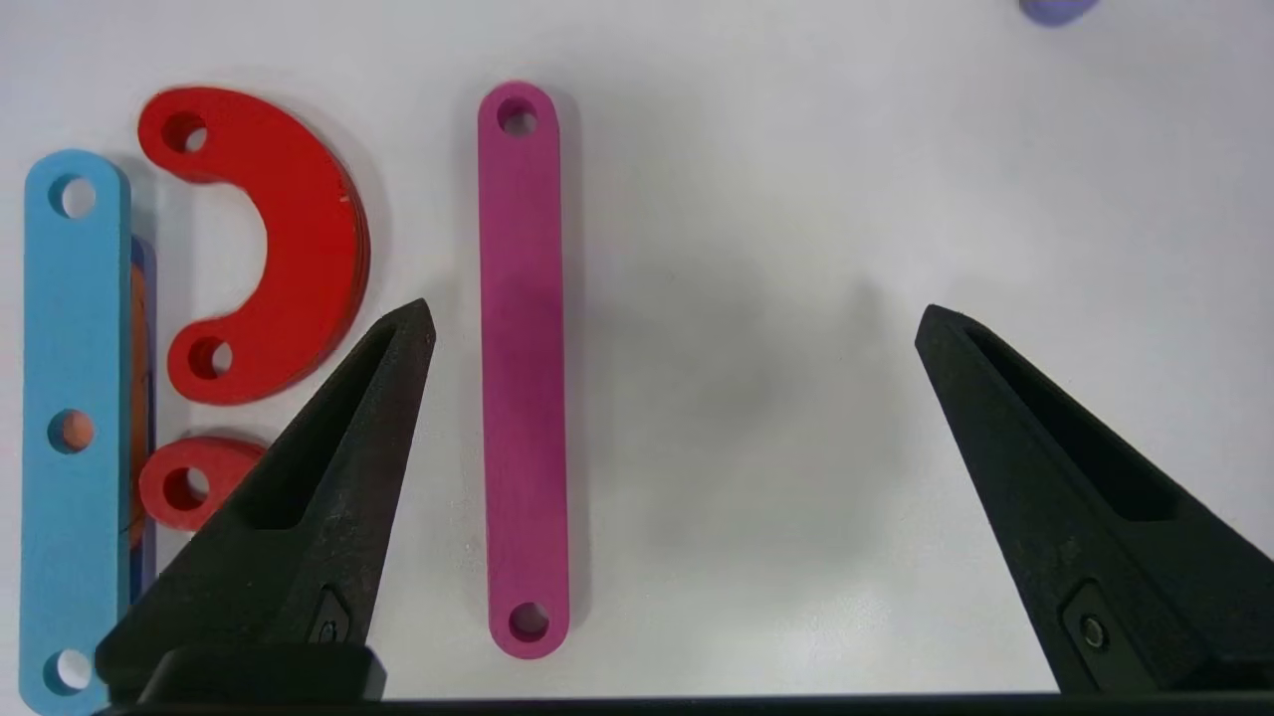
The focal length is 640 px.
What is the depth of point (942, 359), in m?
0.112
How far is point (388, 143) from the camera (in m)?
0.152
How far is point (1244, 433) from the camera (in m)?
0.153
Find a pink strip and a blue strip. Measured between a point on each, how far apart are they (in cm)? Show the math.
Pink strip: pixel (523, 369), depth ≈ 14.5 cm
Blue strip: pixel (71, 427), depth ≈ 13.7 cm
Offset in the image plane ≈ 9.8 cm
Depth offset = 14.5 - 13.7 = 0.8 cm
Total distance = √(offset in the image plane² + depth offset²) = √(9.8² + 0.8²) = 9.8 cm
